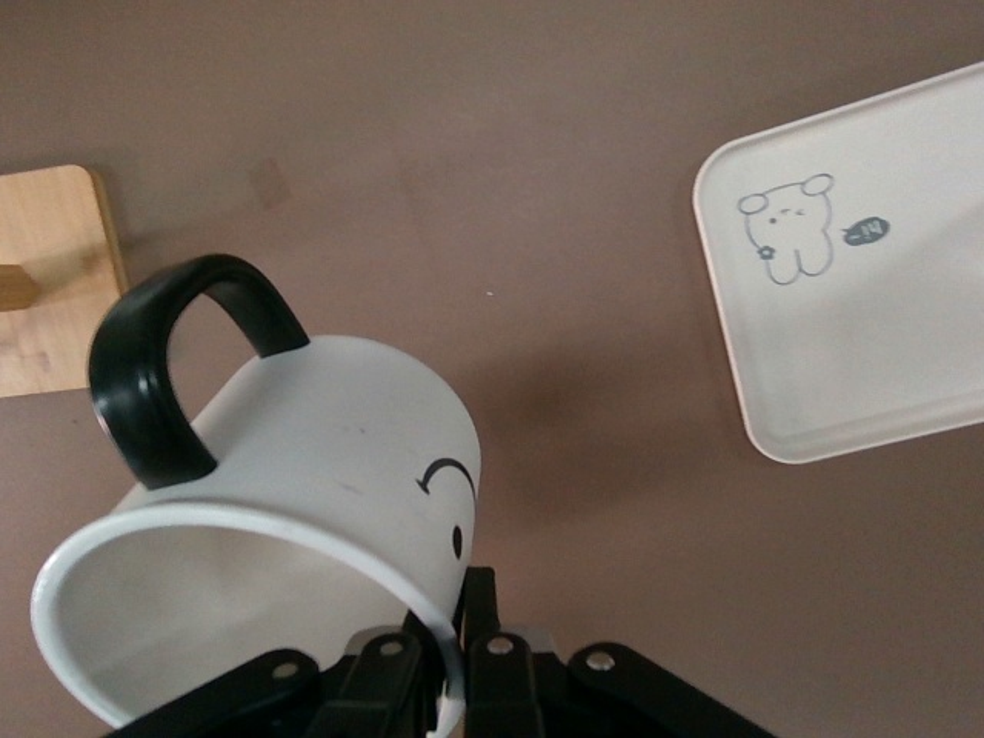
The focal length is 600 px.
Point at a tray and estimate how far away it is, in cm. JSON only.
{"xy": [841, 216], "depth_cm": 37.9}
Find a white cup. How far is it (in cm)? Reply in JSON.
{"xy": [315, 521], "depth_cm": 11.7}
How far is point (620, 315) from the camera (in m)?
0.408
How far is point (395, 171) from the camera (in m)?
0.405
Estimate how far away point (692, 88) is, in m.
0.375
